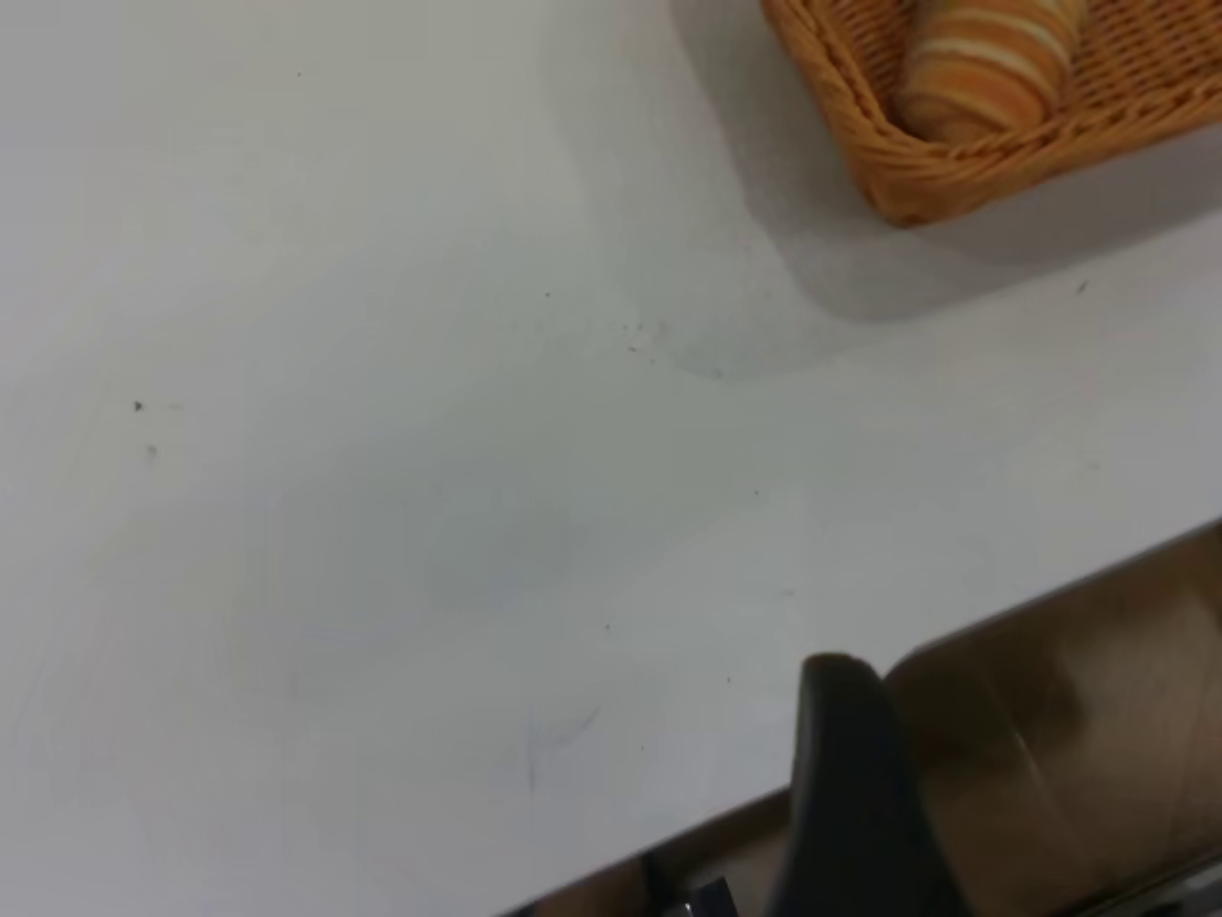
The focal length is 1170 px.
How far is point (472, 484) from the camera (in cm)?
42.5
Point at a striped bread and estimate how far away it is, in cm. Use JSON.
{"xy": [990, 62], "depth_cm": 46.5}
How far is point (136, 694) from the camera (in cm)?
39.4
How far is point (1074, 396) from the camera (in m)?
0.44
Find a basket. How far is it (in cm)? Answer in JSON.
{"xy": [1131, 115], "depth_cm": 42.4}
